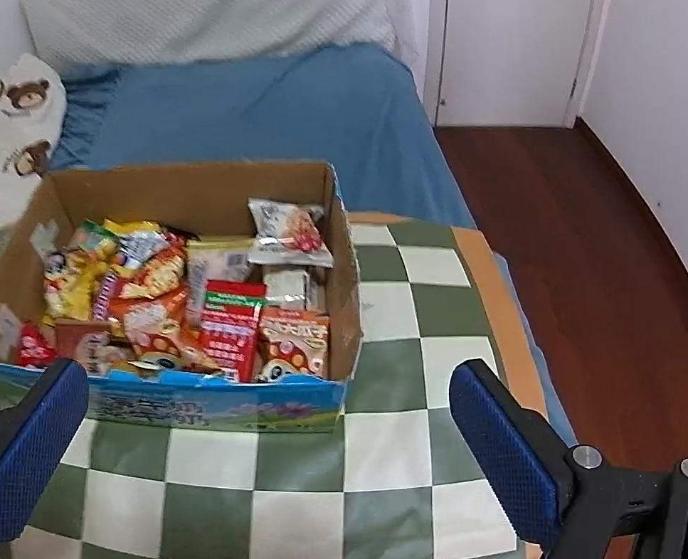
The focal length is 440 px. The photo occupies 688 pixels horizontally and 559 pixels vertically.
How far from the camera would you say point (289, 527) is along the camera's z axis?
0.338m

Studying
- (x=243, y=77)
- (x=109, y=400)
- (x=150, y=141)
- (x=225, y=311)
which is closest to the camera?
(x=109, y=400)

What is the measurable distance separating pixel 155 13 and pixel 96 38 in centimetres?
27.8

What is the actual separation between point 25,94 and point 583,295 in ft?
6.919

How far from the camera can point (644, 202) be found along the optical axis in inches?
65.54

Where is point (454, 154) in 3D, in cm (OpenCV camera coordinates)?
(50.6, -54.2, 187.6)

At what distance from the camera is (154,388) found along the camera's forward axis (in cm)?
29.2

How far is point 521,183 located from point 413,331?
5.159 ft

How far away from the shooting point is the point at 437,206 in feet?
3.333

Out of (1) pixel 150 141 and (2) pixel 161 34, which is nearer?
(1) pixel 150 141

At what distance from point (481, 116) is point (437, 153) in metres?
1.039

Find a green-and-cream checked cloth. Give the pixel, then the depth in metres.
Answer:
(285, 522), 0.340 metres

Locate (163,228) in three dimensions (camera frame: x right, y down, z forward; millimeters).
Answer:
(-214, -59, 491)

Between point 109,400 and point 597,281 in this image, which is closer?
point 109,400

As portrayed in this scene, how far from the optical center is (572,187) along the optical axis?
178.8 centimetres

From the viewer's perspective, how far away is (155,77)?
1409 mm

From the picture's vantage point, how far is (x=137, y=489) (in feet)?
1.101

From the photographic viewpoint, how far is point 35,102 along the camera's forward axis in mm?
1137
